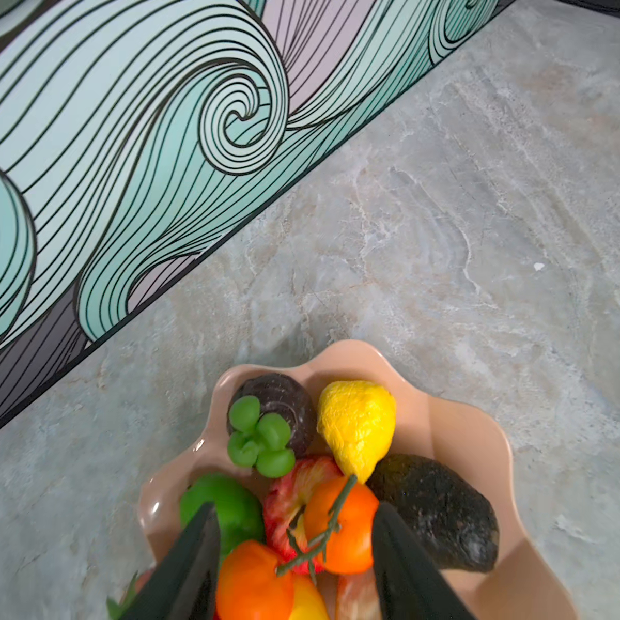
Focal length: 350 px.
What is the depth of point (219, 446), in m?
0.267
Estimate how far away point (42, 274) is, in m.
0.337
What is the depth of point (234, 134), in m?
0.370
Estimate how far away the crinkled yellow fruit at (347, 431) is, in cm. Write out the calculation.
Real size ≈ 4.8 cm
Opposite edges: (318, 431), (394, 431)
Size in the image = 394 − 318 = 76 px
Depth = focal length × real size ÷ size in the image = 350 × 4.8 ÷ 76 = 22.1 cm
